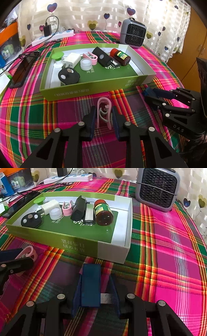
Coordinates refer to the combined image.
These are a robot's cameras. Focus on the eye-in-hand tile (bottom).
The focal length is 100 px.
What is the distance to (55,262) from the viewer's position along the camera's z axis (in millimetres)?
138

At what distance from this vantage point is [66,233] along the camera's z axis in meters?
0.171

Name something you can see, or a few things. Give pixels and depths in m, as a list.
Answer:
- grey fan heater [157, 186]: 0.199 m
- plaid tablecloth [171, 255]: 0.156 m
- blue USB stick [91, 284]: 0.110 m

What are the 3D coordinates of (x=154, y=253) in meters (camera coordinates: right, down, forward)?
(0.084, 0.002, 0.157)

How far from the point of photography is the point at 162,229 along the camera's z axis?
0.195m

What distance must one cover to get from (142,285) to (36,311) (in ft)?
0.399

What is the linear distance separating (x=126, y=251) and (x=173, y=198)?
8.95 inches

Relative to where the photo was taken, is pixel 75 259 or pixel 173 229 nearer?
pixel 75 259

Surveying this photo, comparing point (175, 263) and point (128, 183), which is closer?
point (175, 263)

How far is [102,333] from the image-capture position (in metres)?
0.088

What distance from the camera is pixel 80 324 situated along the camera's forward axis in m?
0.093

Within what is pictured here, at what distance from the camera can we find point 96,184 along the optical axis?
1.164ft

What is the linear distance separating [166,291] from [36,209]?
33.2 centimetres

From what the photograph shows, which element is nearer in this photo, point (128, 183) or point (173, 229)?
point (173, 229)

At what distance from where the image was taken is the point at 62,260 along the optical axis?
140 mm

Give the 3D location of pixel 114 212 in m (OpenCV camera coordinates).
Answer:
(0.025, -0.085, 0.215)

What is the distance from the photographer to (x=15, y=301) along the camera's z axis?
92 mm

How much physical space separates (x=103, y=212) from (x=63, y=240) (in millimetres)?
81
